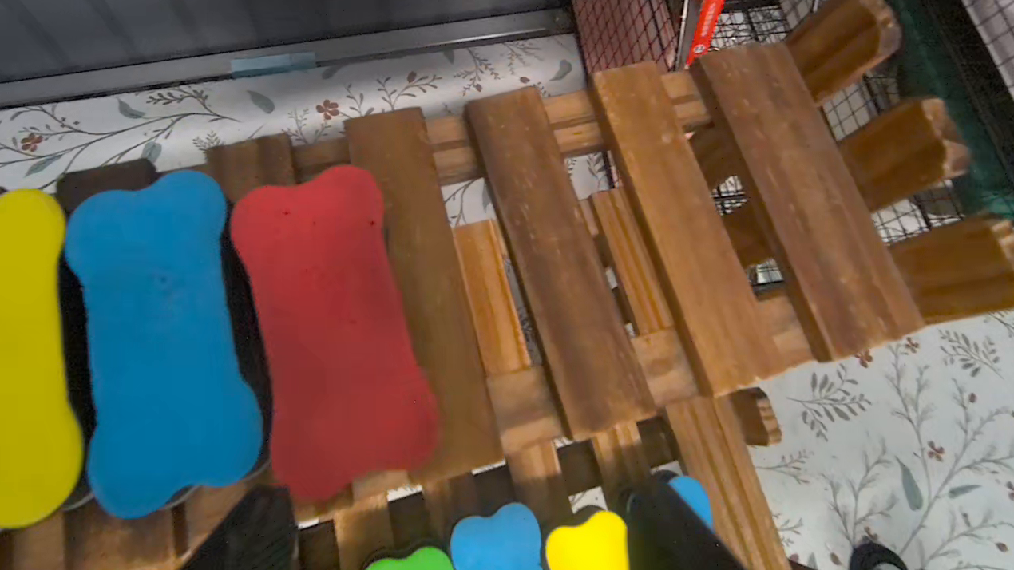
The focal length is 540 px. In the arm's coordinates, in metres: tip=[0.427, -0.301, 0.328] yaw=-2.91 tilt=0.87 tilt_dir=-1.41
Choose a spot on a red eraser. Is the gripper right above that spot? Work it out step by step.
Red eraser: at (354, 402)
Where the gripper would land: (437, 493)
Error right in the image ~ -0.019 m
Error up in the image ~ 0.018 m
Image right, in the arm's axes = (cos(yaw), sin(yaw)) = (cos(-2.91), sin(-2.91)) = (-0.973, -0.230)
Image up, in the arm's axes = (-sin(yaw), cos(yaw)) = (0.230, -0.973)
Move = error right * image right + error up * image up = -0.019 * (-0.973, -0.230) + 0.018 * (0.230, -0.973) = (0.023, -0.013) m
New position = tip + move = (0.427, -0.301) + (0.023, -0.013) = (0.450, -0.314) m
Distance to move = sqrt(0.023**2 + (-0.013)**2) = 0.026 m
Lined up (within 0.02 m)? 0.026 >= 0.02, so no
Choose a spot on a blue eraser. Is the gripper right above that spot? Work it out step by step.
Blue eraser: at (178, 413)
Where the gripper would land: (437, 493)
Error right in the image ~ -0.059 m
Error up in the image ~ 0.017 m
Image right, in the arm's axes = (cos(yaw), sin(yaw)) = (cos(-2.91), sin(-2.91)) = (-0.973, -0.230)
Image up, in the arm's axes = (-sin(yaw), cos(yaw)) = (0.230, -0.973)
Move = error right * image right + error up * image up = -0.059 * (-0.973, -0.230) + 0.017 * (0.230, -0.973) = (0.061, -0.003) m
New position = tip + move = (0.427, -0.301) + (0.061, -0.003) = (0.488, -0.304) m
Distance to move = sqrt(0.061**2 + (-0.003)**2) = 0.061 m
Lined up (within 0.02 m)? 0.061 >= 0.02, so no
